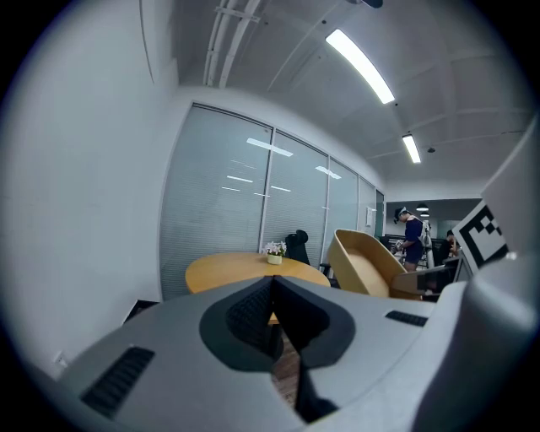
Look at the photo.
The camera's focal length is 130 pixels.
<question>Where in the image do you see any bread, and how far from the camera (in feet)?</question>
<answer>I can't find the bread in this picture.</answer>
<question>How do the spot at pixel <344, 236> and the spot at pixel <294, 120> compare, which is closer to the camera? Reply in plain English.</question>
<answer>It's the spot at pixel <344, 236>.</answer>
<question>Do you have the container in sight? Yes or no?</question>
<answer>yes</answer>
